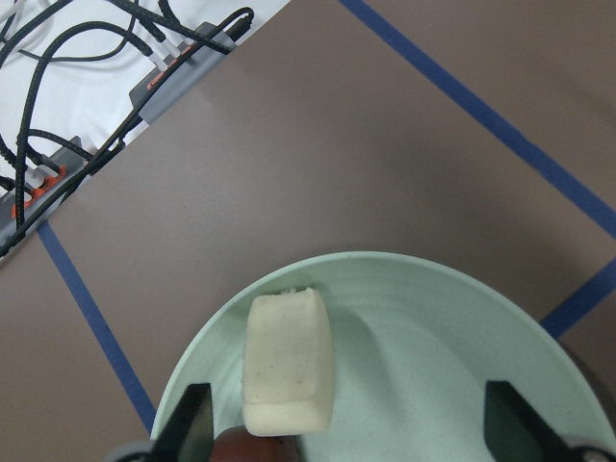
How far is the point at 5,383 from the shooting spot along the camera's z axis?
267mm

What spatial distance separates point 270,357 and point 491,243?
0.390 ft

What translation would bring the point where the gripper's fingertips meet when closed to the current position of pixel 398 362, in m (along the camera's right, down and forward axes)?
(0.029, 0.004, 0.051)

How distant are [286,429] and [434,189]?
0.136 metres

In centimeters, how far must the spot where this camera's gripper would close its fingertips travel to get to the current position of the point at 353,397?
5.7

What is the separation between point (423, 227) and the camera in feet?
0.748

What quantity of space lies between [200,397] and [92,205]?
0.638ft

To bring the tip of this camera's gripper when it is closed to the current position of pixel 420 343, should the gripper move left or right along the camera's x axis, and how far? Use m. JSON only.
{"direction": "right", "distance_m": 0.039}

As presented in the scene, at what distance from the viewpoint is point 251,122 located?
26.9cm

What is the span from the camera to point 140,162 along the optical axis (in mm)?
282

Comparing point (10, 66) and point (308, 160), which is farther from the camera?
point (10, 66)

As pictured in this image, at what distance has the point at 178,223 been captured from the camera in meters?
0.264

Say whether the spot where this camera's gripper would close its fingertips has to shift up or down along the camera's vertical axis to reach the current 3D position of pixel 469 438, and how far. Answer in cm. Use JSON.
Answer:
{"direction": "down", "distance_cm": 3.3}

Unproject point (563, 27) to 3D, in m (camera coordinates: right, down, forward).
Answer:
(0.134, -0.108, 0.236)

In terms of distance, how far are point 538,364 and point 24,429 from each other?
277 millimetres

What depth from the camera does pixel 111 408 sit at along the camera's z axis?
246 mm

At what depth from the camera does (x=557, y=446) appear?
110 millimetres

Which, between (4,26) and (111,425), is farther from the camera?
(4,26)

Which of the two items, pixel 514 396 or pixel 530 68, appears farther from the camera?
pixel 530 68

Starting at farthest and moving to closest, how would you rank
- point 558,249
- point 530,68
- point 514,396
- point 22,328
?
point 22,328 → point 530,68 → point 558,249 → point 514,396

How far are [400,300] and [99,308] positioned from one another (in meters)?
0.176

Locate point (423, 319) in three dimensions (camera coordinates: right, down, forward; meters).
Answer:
(0.053, 0.042, 0.210)

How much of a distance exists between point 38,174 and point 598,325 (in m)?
0.384

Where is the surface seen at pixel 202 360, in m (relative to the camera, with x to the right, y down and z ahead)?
(-0.054, 0.064, 0.218)

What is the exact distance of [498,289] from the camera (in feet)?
0.696

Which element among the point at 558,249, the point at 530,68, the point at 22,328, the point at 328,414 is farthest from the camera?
the point at 22,328

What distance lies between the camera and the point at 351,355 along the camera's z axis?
0.712ft
